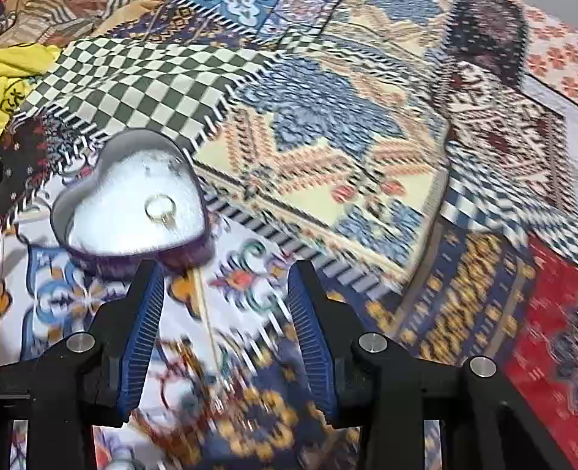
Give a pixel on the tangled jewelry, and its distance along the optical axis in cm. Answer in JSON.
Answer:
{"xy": [191, 392], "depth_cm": 19.4}

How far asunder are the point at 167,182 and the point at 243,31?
1.062 ft

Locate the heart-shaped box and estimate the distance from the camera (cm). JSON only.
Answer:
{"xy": [87, 202], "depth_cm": 22.3}

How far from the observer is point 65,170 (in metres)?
0.25

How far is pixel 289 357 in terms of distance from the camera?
216 millimetres

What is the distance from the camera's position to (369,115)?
0.28 m

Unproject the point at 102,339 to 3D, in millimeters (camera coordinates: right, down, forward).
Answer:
(-42, 26, 78)

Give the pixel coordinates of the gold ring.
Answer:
[161,210]

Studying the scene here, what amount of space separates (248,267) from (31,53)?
1.488ft

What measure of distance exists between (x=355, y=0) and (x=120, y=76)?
403mm

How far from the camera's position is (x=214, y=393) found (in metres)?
0.20

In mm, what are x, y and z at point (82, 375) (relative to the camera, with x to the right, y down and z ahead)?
(-42, 32, 68)

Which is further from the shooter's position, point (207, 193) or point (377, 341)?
point (207, 193)

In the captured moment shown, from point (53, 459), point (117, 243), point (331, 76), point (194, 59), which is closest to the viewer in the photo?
point (53, 459)

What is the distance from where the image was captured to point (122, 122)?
0.27 m

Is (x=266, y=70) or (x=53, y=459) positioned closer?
(x=53, y=459)

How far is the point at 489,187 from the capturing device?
1.031 feet

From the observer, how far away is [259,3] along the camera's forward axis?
47.3 cm

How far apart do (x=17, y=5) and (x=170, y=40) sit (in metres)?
0.65

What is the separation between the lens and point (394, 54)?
46.4 cm
